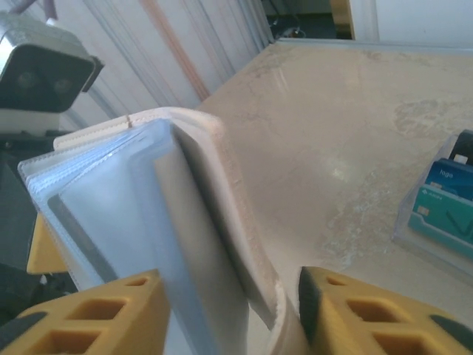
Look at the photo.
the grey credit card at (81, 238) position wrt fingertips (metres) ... 0.059 left, 0.002 up, 0.018 forward
